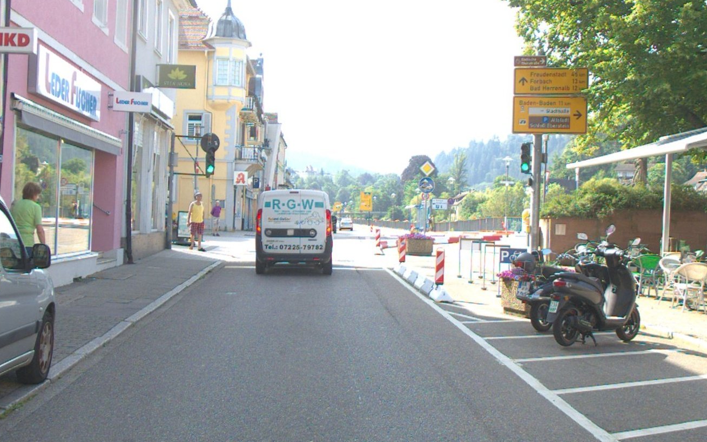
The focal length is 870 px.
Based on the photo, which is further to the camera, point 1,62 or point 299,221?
point 299,221

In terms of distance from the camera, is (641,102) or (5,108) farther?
(641,102)

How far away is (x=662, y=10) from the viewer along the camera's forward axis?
19.6 m

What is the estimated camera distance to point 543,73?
26791mm

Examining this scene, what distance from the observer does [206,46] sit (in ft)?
170

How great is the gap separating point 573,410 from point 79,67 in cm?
1170

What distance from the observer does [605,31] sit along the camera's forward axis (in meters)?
22.5

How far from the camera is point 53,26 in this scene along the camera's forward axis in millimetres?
13792

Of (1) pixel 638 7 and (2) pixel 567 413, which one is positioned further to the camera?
(1) pixel 638 7

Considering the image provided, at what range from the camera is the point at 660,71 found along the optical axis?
66.8 ft

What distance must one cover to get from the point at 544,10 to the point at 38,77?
1436 cm

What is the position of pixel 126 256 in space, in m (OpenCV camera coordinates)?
(-5.30, 0.79, 20.06)

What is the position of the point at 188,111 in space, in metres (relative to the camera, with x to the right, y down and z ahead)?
(-9.94, -6.30, 52.11)

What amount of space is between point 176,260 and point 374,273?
18.0ft

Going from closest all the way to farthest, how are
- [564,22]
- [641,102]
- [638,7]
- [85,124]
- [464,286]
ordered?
[85,124] < [464,286] < [638,7] < [641,102] < [564,22]

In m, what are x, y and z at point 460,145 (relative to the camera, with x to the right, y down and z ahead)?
(4.01, -2.72, 33.14)

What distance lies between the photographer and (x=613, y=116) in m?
27.9

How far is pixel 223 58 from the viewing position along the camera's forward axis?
169 feet

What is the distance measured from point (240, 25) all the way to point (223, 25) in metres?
1.01

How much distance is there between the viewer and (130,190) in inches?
794

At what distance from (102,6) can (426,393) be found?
1297cm

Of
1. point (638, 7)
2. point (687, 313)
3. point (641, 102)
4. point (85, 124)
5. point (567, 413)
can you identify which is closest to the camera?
point (567, 413)

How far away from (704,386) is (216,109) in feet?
151
